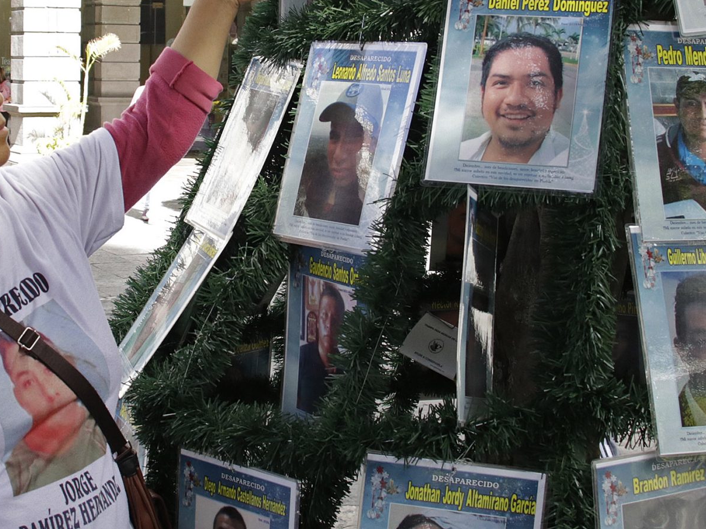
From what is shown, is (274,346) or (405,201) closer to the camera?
(405,201)

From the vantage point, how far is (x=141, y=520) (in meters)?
1.83

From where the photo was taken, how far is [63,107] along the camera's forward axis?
11632mm

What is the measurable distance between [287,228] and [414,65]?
340mm

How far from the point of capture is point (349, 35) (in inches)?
82.0

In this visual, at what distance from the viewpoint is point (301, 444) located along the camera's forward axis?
202 cm

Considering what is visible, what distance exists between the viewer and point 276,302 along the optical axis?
100 inches

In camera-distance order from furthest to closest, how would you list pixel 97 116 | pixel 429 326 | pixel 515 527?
pixel 97 116
pixel 429 326
pixel 515 527

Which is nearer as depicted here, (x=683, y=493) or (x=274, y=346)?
(x=683, y=493)

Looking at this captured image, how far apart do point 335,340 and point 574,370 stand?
47 centimetres

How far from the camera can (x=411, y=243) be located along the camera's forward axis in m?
1.96

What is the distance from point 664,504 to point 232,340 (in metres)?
0.76

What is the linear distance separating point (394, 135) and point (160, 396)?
0.61 metres

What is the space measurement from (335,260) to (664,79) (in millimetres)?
612

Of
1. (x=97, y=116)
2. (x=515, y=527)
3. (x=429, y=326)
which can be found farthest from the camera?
(x=97, y=116)

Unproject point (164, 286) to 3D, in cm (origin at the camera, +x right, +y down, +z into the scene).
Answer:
(-34, 4, 235)

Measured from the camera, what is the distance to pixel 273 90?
222 centimetres

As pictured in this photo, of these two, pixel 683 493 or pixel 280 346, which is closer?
pixel 683 493

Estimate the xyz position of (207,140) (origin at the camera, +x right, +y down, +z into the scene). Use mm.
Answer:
(-285, -243, 2520)

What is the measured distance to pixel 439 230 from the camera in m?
2.51

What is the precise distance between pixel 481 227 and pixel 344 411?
0.36 metres

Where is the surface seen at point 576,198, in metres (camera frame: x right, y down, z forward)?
(0.32, -0.10, 1.87)

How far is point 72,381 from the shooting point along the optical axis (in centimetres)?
165
